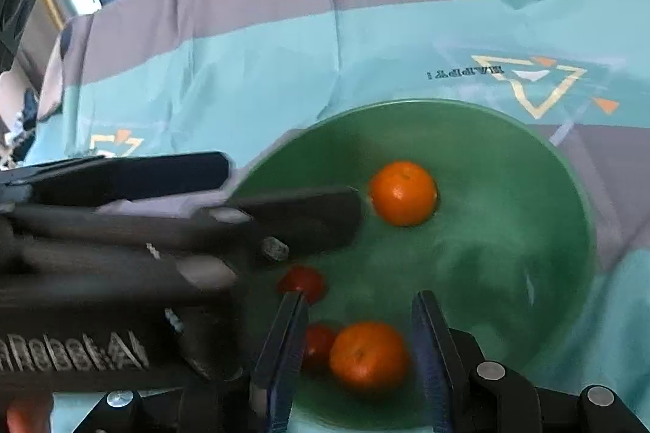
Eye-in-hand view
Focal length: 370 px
**Is the orange fruit at (x=402, y=192) less wide than 0.096 m? Return a boolean.**
True

**Hey, in this wrist-cam shot, is the orange fruit at (x=402, y=192) down or up from the red tomato at (x=305, y=280)?**
Up.

**To end up at the green bowl at (x=504, y=253), should the red tomato at (x=305, y=280) be nudged left or right?**
Right.

**To get to the orange fruit at (x=402, y=192) in this view, which way must the green bowl at (x=504, y=253) slide, left or right?**
Left.

